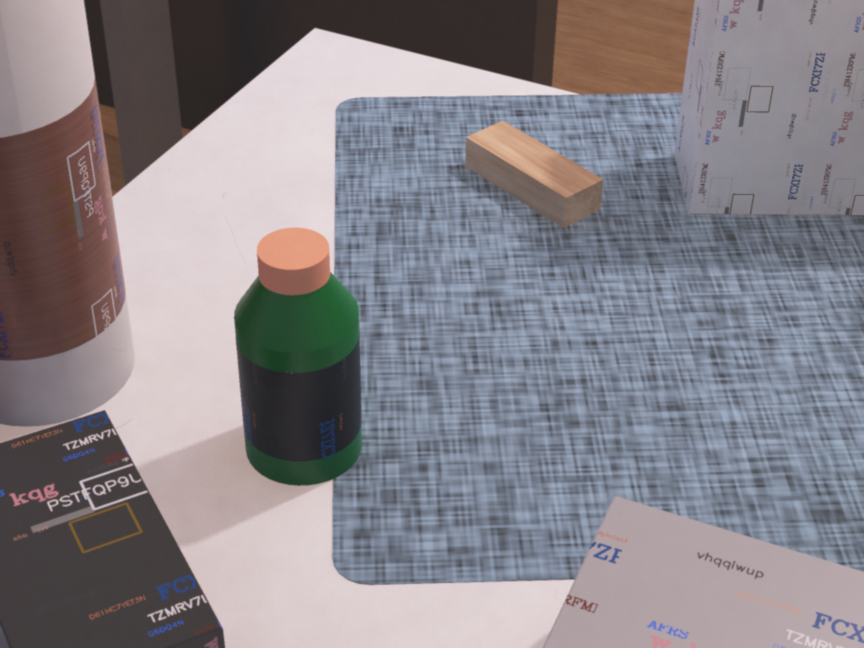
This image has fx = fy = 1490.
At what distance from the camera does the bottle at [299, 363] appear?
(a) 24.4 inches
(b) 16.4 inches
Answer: (a)
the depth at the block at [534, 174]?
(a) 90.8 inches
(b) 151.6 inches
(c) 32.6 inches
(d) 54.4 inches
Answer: (c)
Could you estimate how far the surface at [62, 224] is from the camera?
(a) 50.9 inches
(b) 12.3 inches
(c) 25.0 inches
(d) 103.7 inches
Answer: (c)
